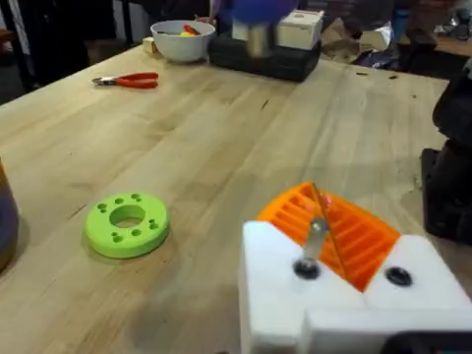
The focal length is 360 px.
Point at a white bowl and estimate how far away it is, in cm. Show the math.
Location: (180, 36)
Opposite edges: (154, 41), (208, 41)
Size in the image = 208 − 154 = 54 px
Actual size ≈ 12.3 cm
Distance from the camera = focal length × actual size / size in the image = 360 × 12.3 / 54 = 82.0 cm
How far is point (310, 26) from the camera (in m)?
0.750
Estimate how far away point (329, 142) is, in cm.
57.9
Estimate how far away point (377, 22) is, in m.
1.439
